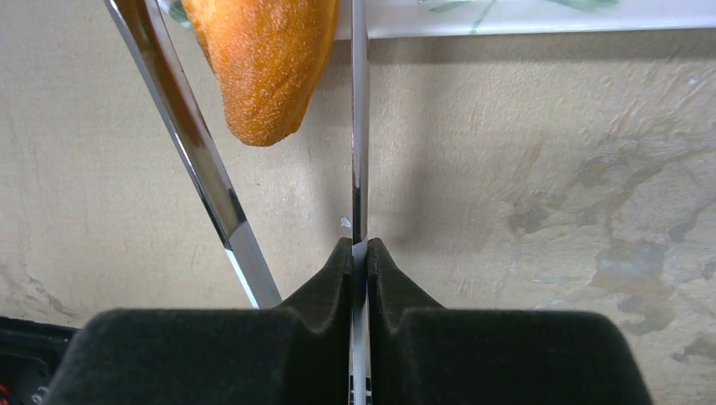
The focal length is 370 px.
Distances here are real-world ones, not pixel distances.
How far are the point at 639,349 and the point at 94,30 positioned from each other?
0.289 m

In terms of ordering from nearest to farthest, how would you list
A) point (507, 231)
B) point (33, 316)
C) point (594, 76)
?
point (594, 76), point (507, 231), point (33, 316)

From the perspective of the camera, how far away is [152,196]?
7.70 inches

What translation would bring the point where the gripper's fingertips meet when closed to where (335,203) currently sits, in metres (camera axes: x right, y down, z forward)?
(-0.012, -0.017, 0.021)

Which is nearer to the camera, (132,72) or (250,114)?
(250,114)

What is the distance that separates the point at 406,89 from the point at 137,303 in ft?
0.704

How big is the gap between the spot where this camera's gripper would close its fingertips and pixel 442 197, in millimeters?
41

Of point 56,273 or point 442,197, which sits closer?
point 442,197

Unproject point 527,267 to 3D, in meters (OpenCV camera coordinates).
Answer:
(0.072, 0.026, 0.160)

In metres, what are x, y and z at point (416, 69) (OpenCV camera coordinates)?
(0.020, -0.053, 0.140)

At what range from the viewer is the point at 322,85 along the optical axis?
0.151 metres

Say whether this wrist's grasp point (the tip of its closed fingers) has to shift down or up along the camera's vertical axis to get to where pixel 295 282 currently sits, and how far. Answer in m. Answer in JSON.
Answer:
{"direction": "down", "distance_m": 0.024}

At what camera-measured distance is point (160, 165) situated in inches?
7.35

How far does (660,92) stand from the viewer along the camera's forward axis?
4.88 inches

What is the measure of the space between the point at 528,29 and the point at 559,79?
0.022 m

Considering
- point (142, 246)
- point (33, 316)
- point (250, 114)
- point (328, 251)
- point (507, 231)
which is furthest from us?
point (33, 316)

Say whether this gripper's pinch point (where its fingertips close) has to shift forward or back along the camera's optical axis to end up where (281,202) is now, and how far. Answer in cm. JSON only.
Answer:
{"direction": "forward", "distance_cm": 2.8}

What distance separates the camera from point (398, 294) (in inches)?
3.50

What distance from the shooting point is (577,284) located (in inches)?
6.20

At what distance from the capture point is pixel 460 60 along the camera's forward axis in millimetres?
135

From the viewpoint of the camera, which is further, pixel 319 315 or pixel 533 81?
pixel 533 81

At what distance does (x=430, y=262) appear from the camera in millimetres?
171

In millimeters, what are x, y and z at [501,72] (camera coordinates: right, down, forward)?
(50, -49, 133)

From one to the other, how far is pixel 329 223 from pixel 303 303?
94 mm

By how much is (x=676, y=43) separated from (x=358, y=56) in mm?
106

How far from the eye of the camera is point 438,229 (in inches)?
6.43

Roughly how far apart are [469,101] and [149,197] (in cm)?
17.0
